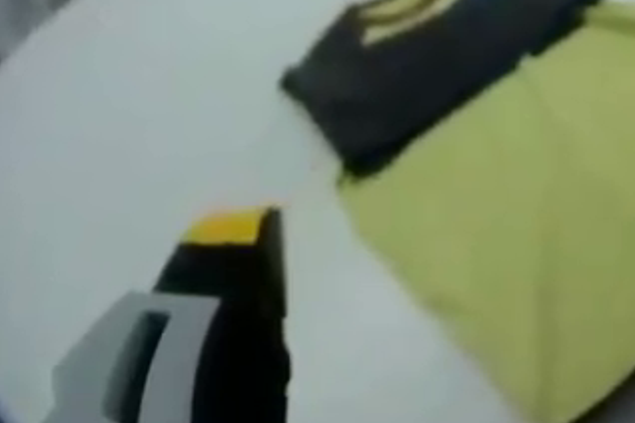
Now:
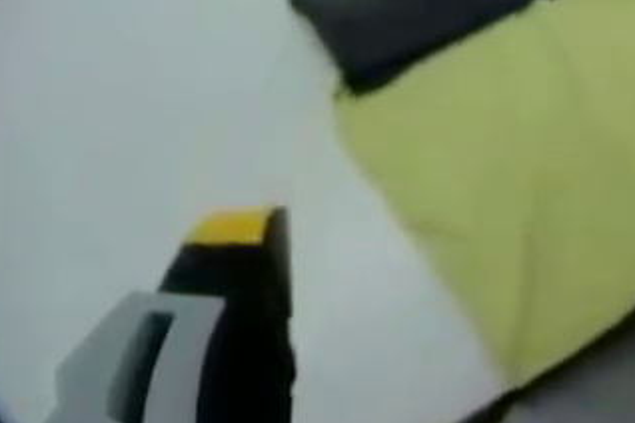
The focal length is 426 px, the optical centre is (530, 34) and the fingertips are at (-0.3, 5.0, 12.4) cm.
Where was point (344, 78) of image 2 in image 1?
[344, 164]
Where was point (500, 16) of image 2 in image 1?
[489, 82]
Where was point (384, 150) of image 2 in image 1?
[390, 230]
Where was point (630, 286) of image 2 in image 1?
out of view
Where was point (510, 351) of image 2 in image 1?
[537, 407]
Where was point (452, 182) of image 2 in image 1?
[460, 256]
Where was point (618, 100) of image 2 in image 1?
[613, 155]
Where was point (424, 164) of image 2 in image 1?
[431, 241]
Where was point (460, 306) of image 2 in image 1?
[483, 371]
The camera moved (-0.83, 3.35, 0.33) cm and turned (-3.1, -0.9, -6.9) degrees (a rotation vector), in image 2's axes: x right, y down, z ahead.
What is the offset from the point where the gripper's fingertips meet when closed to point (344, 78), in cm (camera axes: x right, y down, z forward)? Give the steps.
Match in image 1: (344, 164)
Lens distortion: too large to triangulate
Depth ~ 30.5 cm
Right of the camera ~ -14.3 cm
Down from the camera ~ 3.4 cm
Offset = (right, down, depth) - fingertips = (-14.3, 3.4, 30.5) - (-0.3, 5.0, 12.4) = (-14.0, -1.6, 18.1) cm
Between the fingers? no
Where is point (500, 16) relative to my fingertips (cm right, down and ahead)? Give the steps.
Match in image 1: (489, 82)
Lens distortion: small
Corrected for the turn = (489, 82) rotated by (3.1, 0.9, 6.9) degrees = (492, 54)
Disparity in y = 54 - 16 = 38 px
Pixels from centre = 54 - 34 = 20 px
Depth = (focal length * move down - pixels from centre * move ahead) / disparity = (426 * 3.35 - 20 * 0.33) / 38 = (1427.1 - 6.6) / 38 = 1420.5 / 38 = 37.4 cm
Right of the camera = (x - centre x) * depth / focal length = (500 - 530) * 37.4 / 426 = -2.6 cm
Down from the camera = (y - centre y) * depth / focal length = (16 - 34) * 37.4 / 426 = -1.6 cm
Offset = (right, down, depth) - fingertips = (-2.6, -1.6, 37.4) - (-0.3, 5.0, 12.4) = (-2.3, -6.6, 25.0) cm
Between the fingers? no
